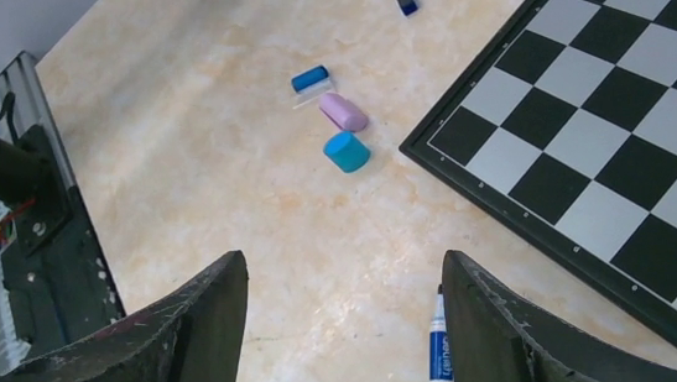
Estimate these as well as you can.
Between the spot at pixel (24, 275) and the spot at pixel (461, 139), the one more in the foreground is the spot at pixel (461, 139).
The spot at pixel (509, 58) lies at a distance from the spot at pixel (24, 275) of about 52 centimetres.
As for the spot at pixel (490, 41) and the spot at pixel (546, 277), the farther away is the spot at pixel (490, 41).
The straight-line distance between the spot at pixel (302, 261) and the spot at pixel (461, 139) is 15 centimetres.
